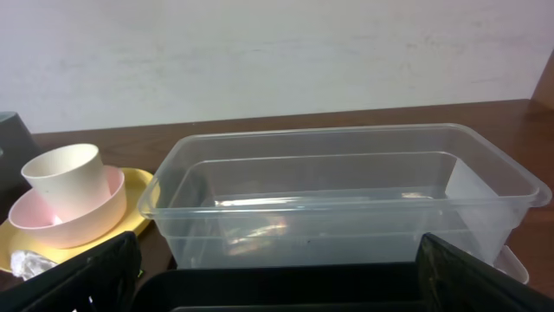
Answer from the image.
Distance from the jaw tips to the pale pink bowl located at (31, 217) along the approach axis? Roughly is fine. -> 18 centimetres
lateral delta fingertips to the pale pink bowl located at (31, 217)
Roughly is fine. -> 28 centimetres to the left
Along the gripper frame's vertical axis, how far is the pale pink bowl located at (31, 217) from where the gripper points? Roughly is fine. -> 12 centimetres down
